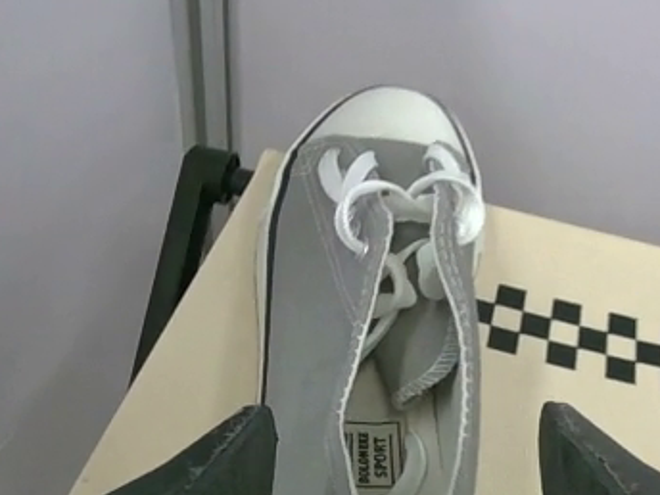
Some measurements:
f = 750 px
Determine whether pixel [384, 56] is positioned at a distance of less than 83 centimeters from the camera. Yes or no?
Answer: yes
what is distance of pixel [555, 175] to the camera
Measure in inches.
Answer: about 18.9 inches
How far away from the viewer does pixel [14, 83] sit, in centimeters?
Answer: about 37.1 centimeters
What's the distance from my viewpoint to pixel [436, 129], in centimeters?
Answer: about 30.6 centimeters
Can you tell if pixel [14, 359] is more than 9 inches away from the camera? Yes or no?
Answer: yes
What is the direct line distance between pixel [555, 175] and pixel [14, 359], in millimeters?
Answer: about 344 millimeters
